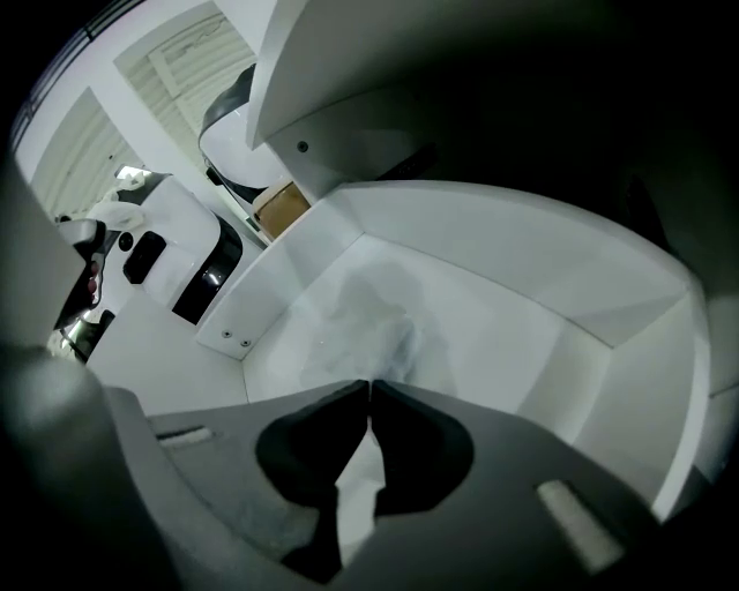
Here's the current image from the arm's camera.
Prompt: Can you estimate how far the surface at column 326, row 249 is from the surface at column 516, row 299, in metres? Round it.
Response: approximately 0.24 metres

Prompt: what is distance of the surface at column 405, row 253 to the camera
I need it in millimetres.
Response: approximately 207 millimetres

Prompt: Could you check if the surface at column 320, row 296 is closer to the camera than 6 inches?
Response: no

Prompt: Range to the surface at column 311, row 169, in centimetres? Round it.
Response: approximately 21 centimetres

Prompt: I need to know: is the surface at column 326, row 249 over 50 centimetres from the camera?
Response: no

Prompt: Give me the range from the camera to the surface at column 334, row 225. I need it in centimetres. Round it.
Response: approximately 24 centimetres

